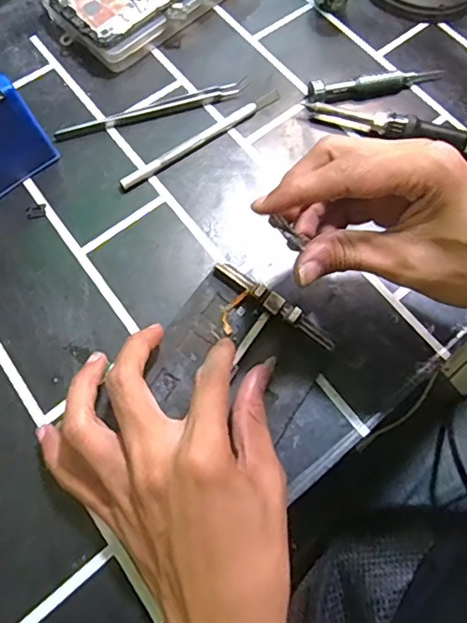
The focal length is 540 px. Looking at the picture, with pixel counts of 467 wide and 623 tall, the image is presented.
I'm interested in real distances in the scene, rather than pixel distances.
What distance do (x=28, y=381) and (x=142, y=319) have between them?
0.074 metres

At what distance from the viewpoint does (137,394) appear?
0.273 metres

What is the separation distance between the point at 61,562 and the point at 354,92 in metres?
0.355

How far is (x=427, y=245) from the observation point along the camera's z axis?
24.4 centimetres

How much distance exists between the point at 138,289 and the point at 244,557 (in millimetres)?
161

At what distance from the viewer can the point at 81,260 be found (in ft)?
1.149

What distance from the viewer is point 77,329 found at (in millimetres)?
338

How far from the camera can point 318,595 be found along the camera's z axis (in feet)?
1.433

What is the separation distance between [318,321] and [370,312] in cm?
3.5

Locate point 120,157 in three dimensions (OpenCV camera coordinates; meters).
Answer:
(-0.082, -0.112, 0.372)

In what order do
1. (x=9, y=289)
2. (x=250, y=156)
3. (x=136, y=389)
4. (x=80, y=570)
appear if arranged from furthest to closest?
(x=250, y=156), (x=9, y=289), (x=80, y=570), (x=136, y=389)

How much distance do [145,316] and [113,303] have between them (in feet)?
0.075

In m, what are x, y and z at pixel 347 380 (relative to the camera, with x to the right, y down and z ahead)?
(0.068, 0.038, 0.339)

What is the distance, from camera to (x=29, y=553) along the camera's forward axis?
1.014ft

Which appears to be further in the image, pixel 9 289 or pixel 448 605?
pixel 448 605

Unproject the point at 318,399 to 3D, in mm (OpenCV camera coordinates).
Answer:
(50, 48, 333)

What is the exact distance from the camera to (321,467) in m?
0.323

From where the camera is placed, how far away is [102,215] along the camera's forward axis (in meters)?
0.360

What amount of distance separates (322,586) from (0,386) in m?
0.275

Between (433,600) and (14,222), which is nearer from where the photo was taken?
(14,222)

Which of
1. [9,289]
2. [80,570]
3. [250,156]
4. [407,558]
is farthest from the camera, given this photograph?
[407,558]

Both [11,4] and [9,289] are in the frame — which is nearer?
[9,289]

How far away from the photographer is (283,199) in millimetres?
238
